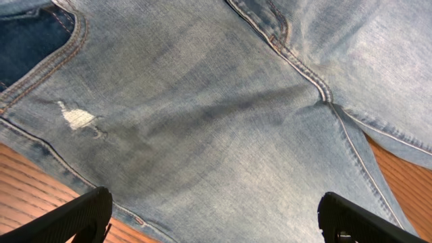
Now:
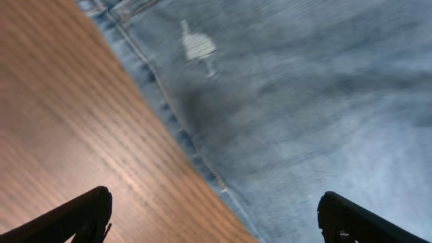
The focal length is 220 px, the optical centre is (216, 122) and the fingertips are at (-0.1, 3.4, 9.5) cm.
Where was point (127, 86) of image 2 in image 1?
[25, 164]
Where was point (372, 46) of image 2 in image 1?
[216, 84]
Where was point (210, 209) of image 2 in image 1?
out of view
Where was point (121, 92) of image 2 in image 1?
[19, 171]
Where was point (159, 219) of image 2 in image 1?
out of view
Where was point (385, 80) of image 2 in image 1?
[234, 105]
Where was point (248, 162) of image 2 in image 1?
[156, 194]
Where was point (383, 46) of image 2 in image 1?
[224, 82]
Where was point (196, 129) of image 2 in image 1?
[100, 182]
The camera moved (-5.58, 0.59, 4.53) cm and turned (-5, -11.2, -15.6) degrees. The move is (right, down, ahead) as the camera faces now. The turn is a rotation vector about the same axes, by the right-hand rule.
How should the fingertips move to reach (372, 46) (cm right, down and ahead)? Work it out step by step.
Match in image 1: (216, 84)
Lens distortion: small
Corrected for the turn = (216, 84) rotated by (5, 11.2, 15.6) degrees = (273, 70)
Parallax in x = 273 - 372 = -99 px
Pixels from centre = 273 - 216 = 57 px
Depth = (focal length * move right - pixels from centre * move ahead) / parallax = (220 * (-5.58) - 57 * 4.53) / (-99) = (-1227.6 - 258.21) / (-99) = -1485.81 / (-99) = 15.0 cm
Right of the camera = (x - centre x) * depth / focal length = (372 - 216) * 15.0 / 220 = 10.6 cm
Down from the camera = (y - centre y) * depth / focal length = (46 - 122) * 15.0 / 220 = -5.2 cm
Offset = (right, down, depth) - fingertips = (10.6, -5.2, 15.0) - (-0.1, 3.4, 9.5) = (10.7, -8.6, 5.5) cm
Between the fingers? no
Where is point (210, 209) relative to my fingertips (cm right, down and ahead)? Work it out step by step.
Match in image 1: out of view, so can't triangulate
Depth by eye ≈ 18.4 cm
Right of the camera = (x - centre x) * depth / focal length = (210 - 216) * 18.4 / 220 = -0.5 cm
Down from the camera = (y - centre y) * depth / focal length = (209 - 122) * 18.4 / 220 = 7.3 cm
Offset = (right, down, depth) - fingertips = (-0.5, 7.3, 18.4) - (-0.1, 3.4, 9.5) = (-0.4, 3.9, 8.9) cm
Between the fingers? no
